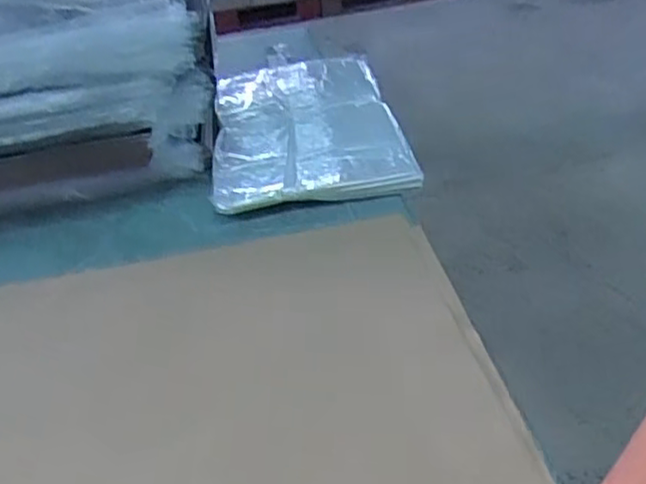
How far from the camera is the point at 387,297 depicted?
65.4 cm

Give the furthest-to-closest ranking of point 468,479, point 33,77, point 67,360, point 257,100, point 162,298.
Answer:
point 257,100 → point 33,77 → point 162,298 → point 67,360 → point 468,479

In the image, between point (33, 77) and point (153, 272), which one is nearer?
point (153, 272)

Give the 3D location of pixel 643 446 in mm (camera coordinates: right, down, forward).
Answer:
(161, 103, 347)

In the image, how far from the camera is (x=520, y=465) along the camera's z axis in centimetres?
49.7

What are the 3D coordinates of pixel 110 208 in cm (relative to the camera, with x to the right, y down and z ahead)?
(-27.3, -4.4, 88.7)

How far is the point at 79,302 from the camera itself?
0.668 metres

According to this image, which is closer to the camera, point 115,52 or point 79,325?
point 79,325

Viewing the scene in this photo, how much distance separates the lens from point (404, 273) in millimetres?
673

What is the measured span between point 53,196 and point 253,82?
409 millimetres

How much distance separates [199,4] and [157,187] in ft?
0.923

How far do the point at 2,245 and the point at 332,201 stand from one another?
1.392 ft

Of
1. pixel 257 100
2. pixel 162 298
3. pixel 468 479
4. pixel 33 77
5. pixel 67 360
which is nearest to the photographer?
pixel 468 479

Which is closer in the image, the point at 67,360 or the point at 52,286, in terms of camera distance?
the point at 67,360

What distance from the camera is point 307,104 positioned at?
102.9 cm

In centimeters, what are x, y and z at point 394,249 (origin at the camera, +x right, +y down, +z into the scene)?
(7.2, 0.7, 69.3)

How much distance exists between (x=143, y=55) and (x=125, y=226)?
209 millimetres

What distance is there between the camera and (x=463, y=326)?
2.056ft

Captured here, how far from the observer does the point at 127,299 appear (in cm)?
65.6

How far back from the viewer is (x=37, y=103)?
81.4 cm

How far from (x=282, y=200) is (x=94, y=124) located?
9.35 inches

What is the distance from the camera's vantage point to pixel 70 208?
0.888 m

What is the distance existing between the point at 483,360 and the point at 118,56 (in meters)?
0.553
